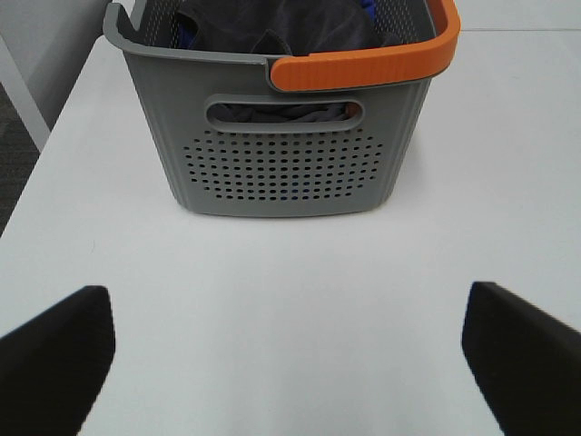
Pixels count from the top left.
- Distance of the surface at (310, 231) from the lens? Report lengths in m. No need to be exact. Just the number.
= 0.44
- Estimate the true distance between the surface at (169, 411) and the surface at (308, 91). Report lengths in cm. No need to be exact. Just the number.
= 25
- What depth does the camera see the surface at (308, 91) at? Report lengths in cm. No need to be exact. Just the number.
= 31
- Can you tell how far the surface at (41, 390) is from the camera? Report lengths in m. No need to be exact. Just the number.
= 0.09
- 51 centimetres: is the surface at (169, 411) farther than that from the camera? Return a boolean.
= False
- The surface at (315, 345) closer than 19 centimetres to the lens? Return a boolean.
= False
